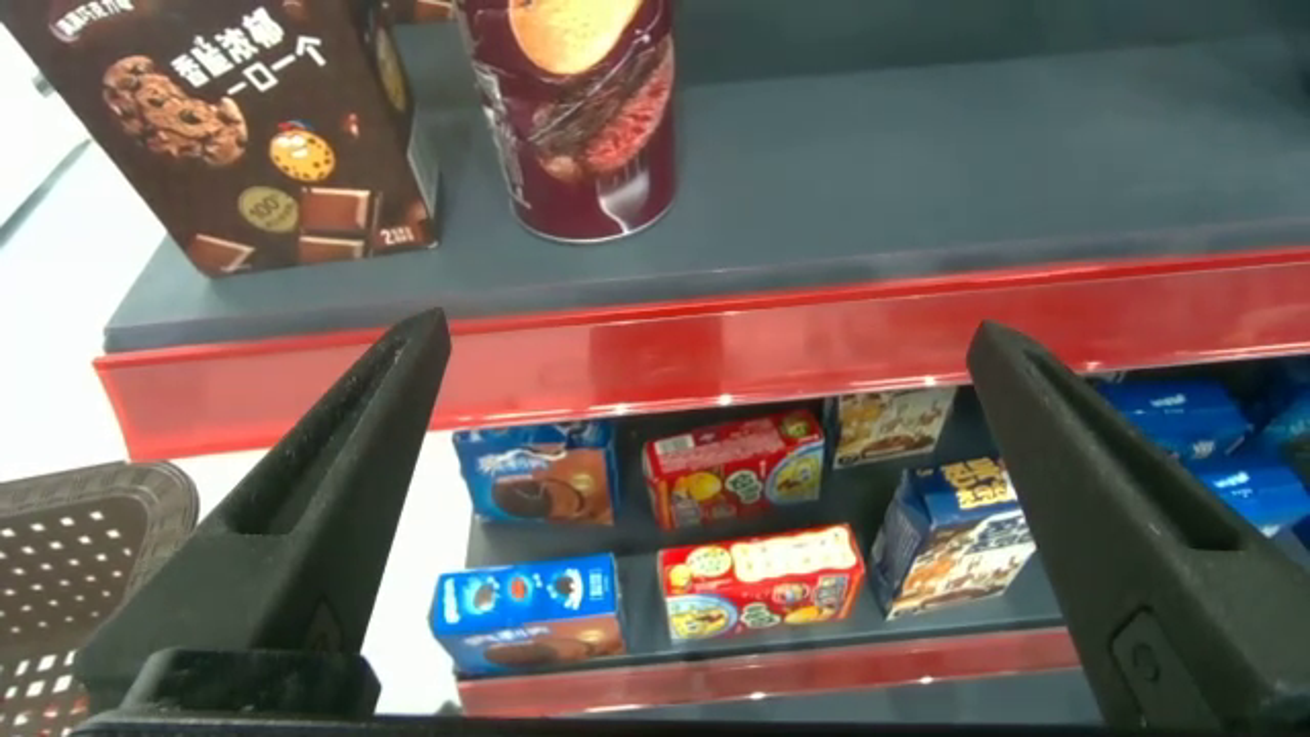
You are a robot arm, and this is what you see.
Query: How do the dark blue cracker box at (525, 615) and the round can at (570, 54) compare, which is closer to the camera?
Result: The round can
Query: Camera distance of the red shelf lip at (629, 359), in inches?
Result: Approximately 9.4 in
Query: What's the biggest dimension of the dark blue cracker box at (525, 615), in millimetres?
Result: Approximately 134 mm
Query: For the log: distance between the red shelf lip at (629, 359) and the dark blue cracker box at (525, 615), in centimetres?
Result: Approximately 32.2 cm
